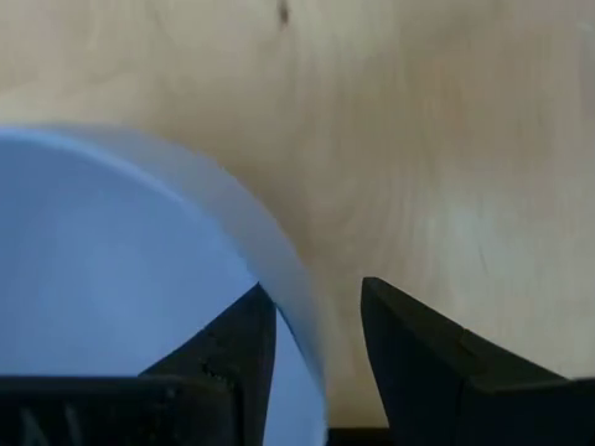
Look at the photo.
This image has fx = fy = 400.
1. What's the depth of the spot at pixel (507, 55) in this frame?
Roughly 12.3 cm from the viewpoint.
2. Where along the depth axis is the spot at pixel (438, 112), counting from the camera?
I'd say 13.3 cm.
3. The spot at pixel (205, 151) from the spot at pixel (94, 240), distance?
They're about 5.6 cm apart.
4. I want to know how far the spot at pixel (3, 310) is from the camera.
Close to 14.9 cm.
5. In this photo, does the spot at pixel (205, 151) lie less than 26 cm from the point the shot was taken from?
yes
6. Camera-to-spot at pixel (232, 165) range?
The spot at pixel (232, 165) sits about 15.5 cm away.
